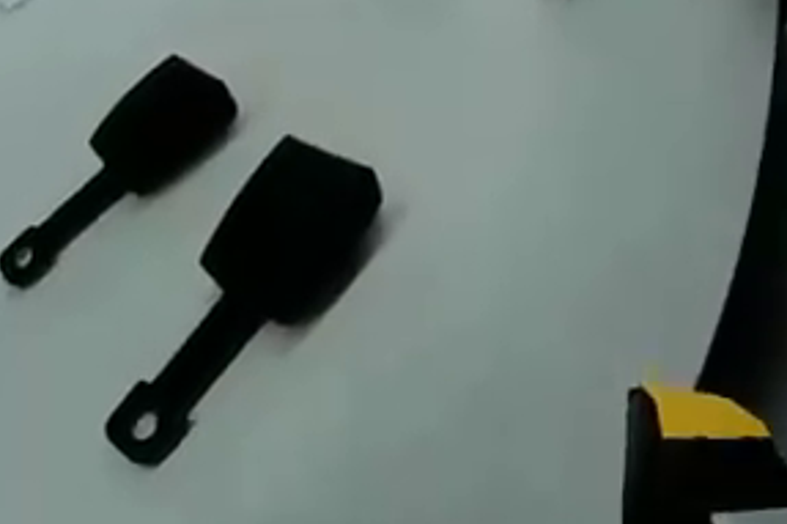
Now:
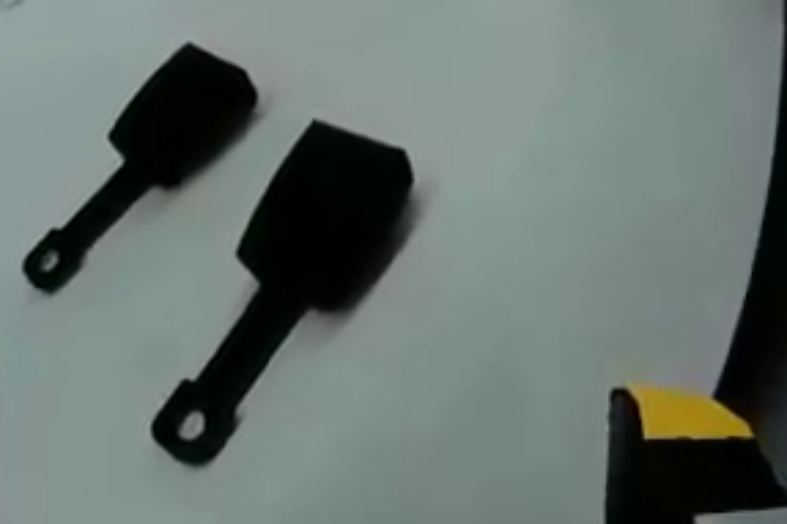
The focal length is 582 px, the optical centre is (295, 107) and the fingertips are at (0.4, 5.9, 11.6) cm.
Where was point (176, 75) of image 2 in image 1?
[158, 86]
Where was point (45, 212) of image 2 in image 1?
[25, 210]
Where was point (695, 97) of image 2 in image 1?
[677, 126]
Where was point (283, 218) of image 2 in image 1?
[248, 230]
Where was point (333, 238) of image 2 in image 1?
[296, 252]
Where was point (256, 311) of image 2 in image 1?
[216, 318]
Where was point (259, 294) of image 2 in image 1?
[220, 302]
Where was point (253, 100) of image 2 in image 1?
[233, 112]
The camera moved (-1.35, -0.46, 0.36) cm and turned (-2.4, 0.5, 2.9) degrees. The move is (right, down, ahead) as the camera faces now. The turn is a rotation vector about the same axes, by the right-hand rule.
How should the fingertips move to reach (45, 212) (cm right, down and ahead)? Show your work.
Same point in image 1: (25, 210)
Lens distortion: too large to triangulate
Depth by eye ≈ 31.3 cm
Right of the camera ≈ -14.6 cm
Down from the camera ≈ 6.1 cm
Offset = (right, down, depth) − fingertips = (-14.6, 6.1, 31.3) − (0.4, 5.9, 11.6) = (-15.0, 0.2, 19.7) cm
Between the fingers? no
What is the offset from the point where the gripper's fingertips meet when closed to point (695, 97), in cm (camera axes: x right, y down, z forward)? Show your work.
Same point in image 1: (677, 126)
Lens distortion: too large to triangulate
Depth by eye ≈ 25.7 cm
Right of the camera ≈ 21.2 cm
Down from the camera ≈ -0.5 cm
Offset = (right, down, depth) − fingertips = (21.2, -0.5, 25.7) − (0.4, 5.9, 11.6) = (20.8, -6.4, 14.1) cm
Between the fingers? no
